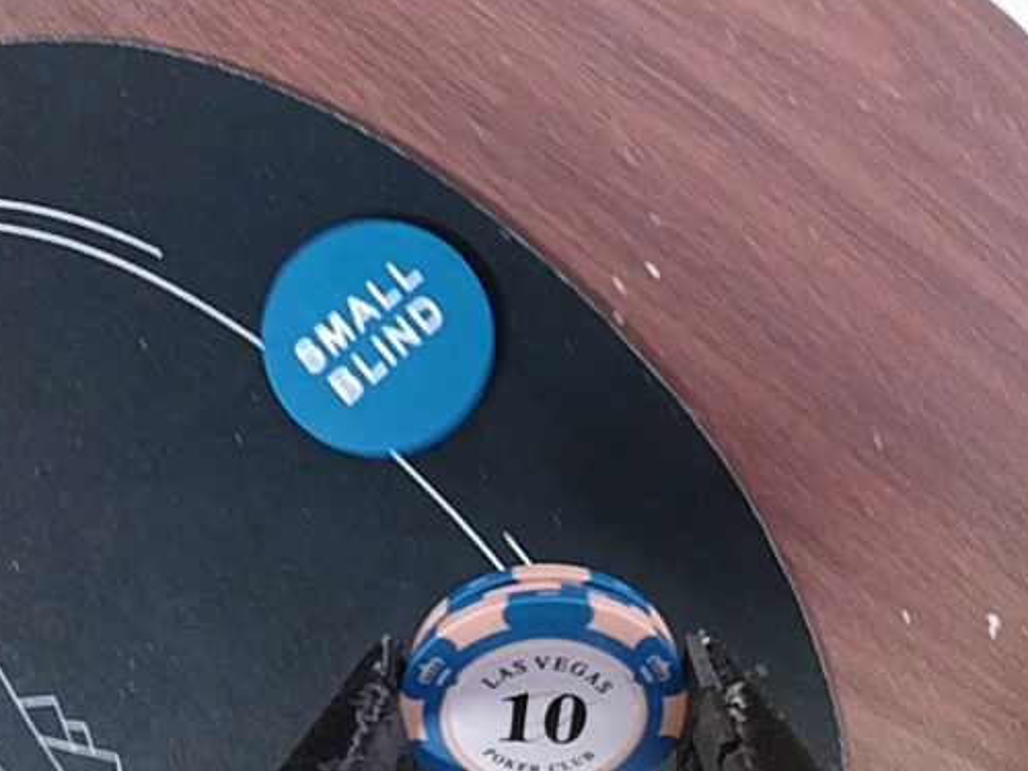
- Looking at the picture, what's the actual width of the blue button at (x=379, y=332)? In cm, please. Tell me briefly.
- 4.9 cm wide.
- The chip at (x=543, y=691) is how far from the camera? In cm, please. Answer in a sentence.
- Its depth is about 8.2 cm.
